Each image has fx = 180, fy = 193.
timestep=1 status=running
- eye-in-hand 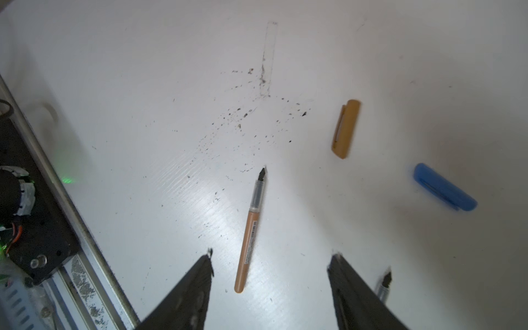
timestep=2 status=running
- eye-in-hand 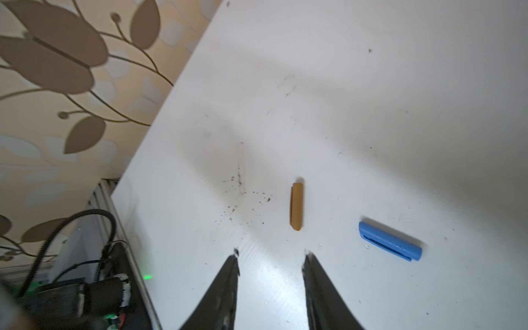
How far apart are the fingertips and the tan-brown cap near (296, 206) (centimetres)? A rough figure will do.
16 cm
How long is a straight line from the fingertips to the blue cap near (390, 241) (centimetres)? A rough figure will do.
16 cm
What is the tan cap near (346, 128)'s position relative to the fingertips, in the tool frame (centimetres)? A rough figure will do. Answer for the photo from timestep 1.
right by 8 cm, up by 3 cm, forward by 12 cm
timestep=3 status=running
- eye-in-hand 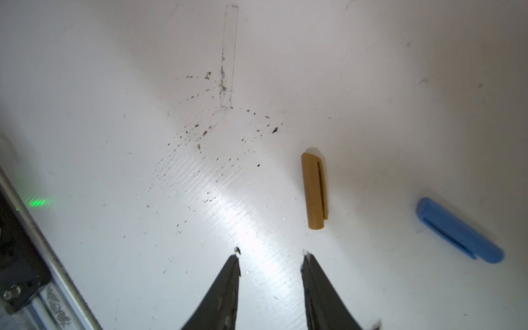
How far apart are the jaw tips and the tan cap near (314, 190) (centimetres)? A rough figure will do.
7 cm
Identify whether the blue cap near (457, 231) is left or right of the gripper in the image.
right
